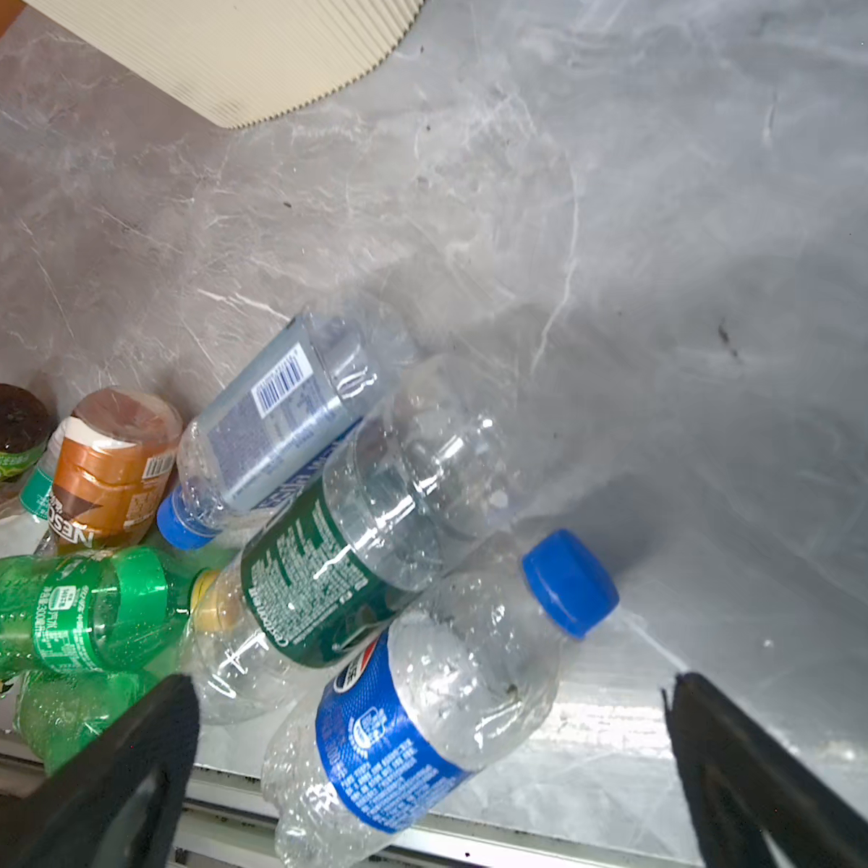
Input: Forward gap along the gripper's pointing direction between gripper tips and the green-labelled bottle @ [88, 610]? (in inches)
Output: Approx. 4.7 inches
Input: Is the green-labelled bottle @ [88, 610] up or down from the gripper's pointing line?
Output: Down
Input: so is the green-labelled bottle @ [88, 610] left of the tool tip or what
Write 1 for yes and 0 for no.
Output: 1
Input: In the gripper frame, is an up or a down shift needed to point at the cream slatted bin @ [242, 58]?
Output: Up
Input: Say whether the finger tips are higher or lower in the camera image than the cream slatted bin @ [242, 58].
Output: Lower
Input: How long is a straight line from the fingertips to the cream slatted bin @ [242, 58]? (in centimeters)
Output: Approx. 30.5 centimeters
